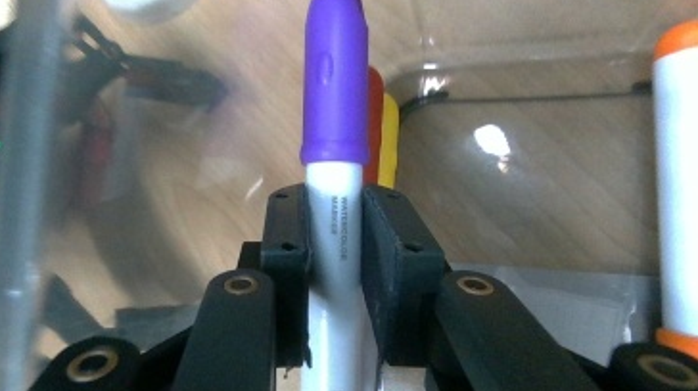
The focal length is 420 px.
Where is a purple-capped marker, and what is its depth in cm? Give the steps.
Location: (332, 146)
Edges: (305, 72), (369, 72)
Apparent span = 369 - 305 = 64 px
True span: about 1.6 cm
Depth = focal length * true span / apparent span = 420 * 1.6 / 64 = 10.5 cm
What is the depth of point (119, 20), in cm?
21.8
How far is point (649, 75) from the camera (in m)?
0.136
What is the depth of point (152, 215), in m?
0.206
